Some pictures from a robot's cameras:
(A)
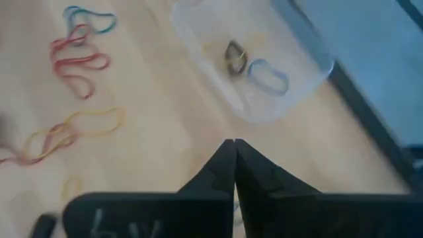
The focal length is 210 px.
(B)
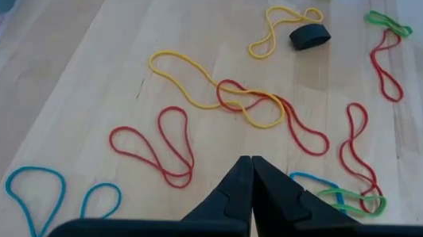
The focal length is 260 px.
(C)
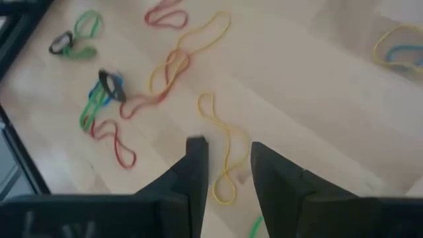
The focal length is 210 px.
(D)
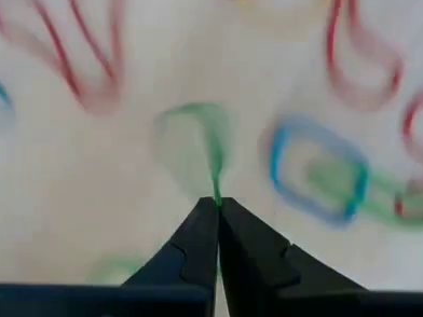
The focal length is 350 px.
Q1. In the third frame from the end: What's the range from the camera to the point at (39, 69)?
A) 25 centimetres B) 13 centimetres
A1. A

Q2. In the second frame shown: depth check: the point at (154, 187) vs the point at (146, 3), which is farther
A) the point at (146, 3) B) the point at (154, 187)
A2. A

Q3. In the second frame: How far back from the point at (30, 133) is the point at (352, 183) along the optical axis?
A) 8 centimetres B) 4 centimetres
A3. B

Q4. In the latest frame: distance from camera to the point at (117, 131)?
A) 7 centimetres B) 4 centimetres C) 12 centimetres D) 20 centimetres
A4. D

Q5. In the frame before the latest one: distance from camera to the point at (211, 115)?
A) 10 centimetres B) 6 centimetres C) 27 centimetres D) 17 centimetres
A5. C

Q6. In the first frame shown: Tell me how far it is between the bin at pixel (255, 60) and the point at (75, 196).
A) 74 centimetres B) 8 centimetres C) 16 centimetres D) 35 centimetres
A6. D

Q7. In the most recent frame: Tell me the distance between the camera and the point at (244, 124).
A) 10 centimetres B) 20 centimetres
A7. B

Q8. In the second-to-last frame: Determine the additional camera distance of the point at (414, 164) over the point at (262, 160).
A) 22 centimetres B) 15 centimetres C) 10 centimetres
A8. C

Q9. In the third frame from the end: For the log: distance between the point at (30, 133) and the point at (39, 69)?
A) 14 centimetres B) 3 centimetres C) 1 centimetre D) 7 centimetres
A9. D

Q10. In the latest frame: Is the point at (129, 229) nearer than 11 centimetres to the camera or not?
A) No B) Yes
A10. A

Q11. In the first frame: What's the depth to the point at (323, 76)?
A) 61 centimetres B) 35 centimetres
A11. B

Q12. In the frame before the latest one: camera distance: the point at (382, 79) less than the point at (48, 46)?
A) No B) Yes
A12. B

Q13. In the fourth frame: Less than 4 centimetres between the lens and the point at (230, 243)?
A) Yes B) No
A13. B

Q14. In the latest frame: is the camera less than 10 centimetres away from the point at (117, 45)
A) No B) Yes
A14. A

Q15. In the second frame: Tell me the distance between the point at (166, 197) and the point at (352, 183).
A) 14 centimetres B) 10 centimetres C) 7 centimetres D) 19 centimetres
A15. D

